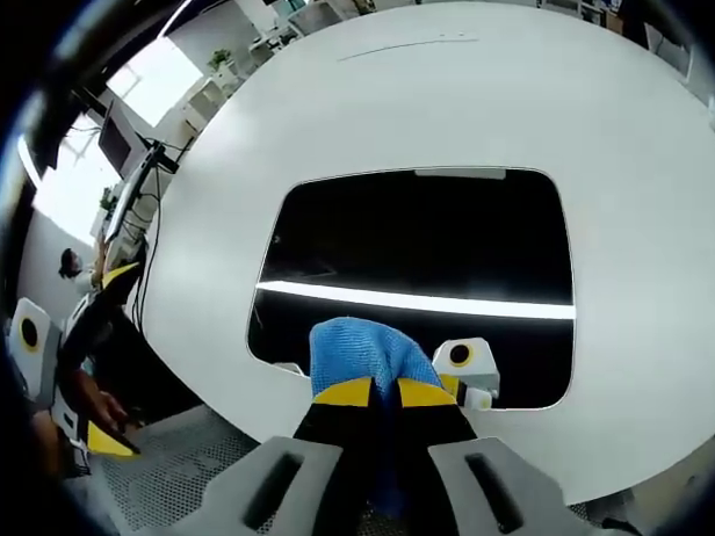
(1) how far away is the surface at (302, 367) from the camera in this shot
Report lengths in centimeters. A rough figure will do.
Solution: 16 centimeters.
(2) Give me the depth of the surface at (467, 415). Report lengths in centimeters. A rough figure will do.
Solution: 11 centimeters.
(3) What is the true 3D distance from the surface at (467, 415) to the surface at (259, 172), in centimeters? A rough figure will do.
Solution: 32 centimeters.
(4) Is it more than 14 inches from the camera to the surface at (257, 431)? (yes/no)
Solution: No.
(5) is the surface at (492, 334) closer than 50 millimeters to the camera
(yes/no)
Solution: No.
